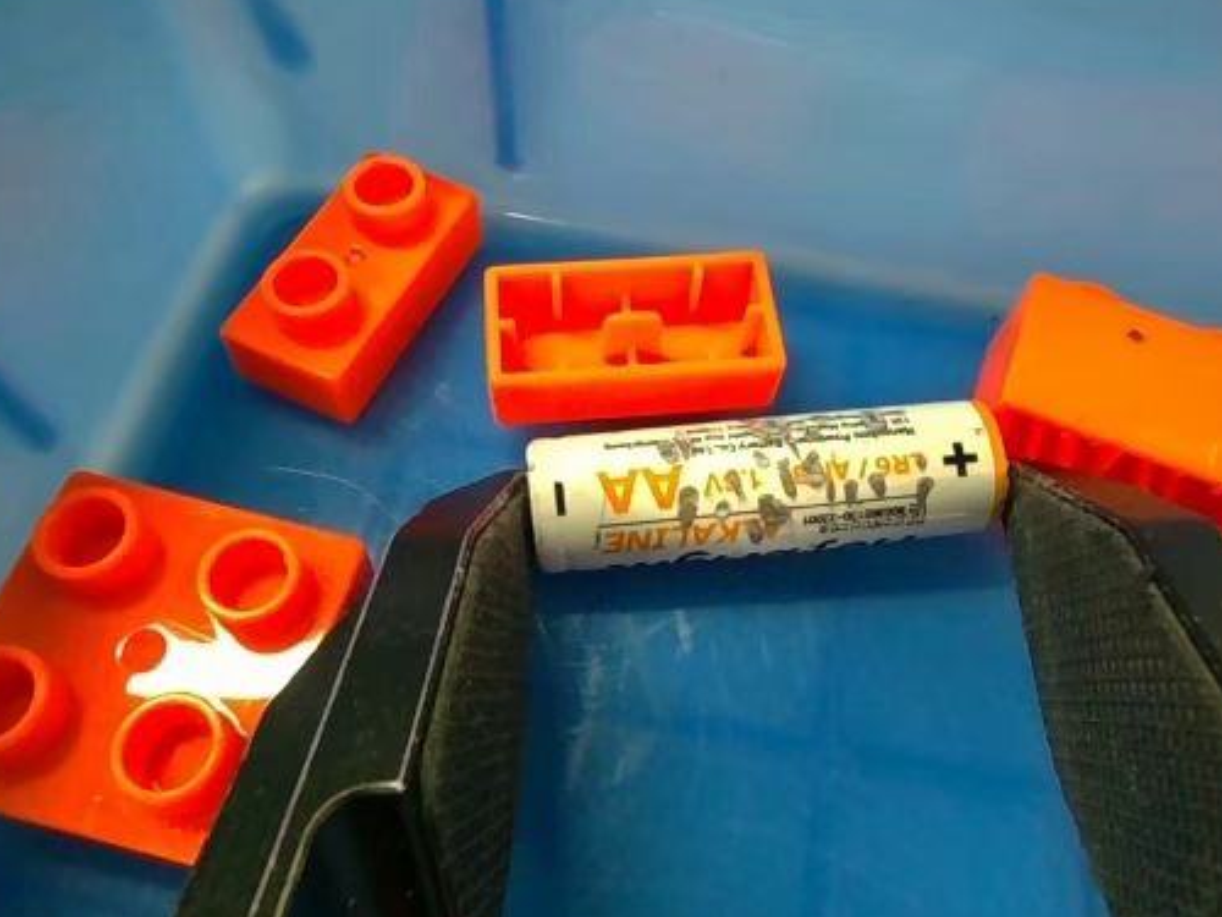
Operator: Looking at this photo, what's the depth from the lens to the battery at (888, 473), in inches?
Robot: 4.1 in
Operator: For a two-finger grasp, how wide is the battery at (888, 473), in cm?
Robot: 1.5 cm
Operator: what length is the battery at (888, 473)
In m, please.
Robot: 0.052 m
